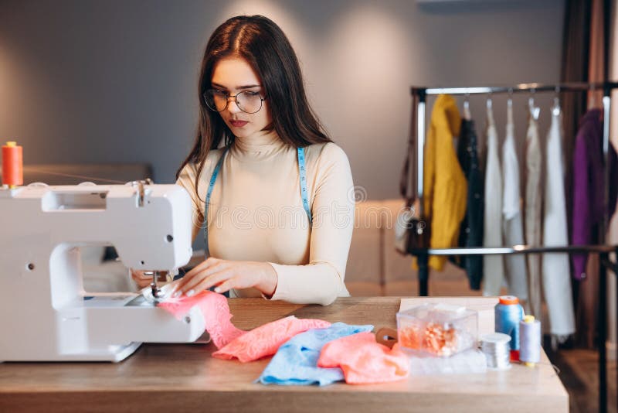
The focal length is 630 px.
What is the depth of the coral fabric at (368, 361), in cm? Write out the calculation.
Edge pixels: (317, 364), (408, 359)
Actual size ≈ 15.9 cm
Size in the image = √((408 - 317)² + (364 - 359)²) = 91 px
Distance = focal length × actual size / size in the image = 630 × 15.9 / 91 = 110.1 cm
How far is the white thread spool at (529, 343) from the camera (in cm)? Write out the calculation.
Edge pixels: (530, 315), (530, 365)
Actual size ≈ 9.2 cm
Size in the image = 365 - 315 = 50 px
Distance = focal length × actual size / size in the image = 630 × 9.2 / 50 = 115.9 cm
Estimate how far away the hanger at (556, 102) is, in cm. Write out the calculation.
Edge pixels: (556, 86), (555, 116)
Actual size ≈ 13.7 cm
Size in the image = √((556 - 555)² + (116 - 86)²) = 30 px
Distance = focal length × actual size / size in the image = 630 × 13.7 / 30 = 287.7 cm
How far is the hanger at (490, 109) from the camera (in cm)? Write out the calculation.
Edge pixels: (488, 94), (491, 125)
Actual size ≈ 14.3 cm
Size in the image = √((491 - 488)² + (125 - 94)²) = 31 px
Distance = focal length × actual size / size in the image = 630 × 14.3 / 31 = 290.6 cm
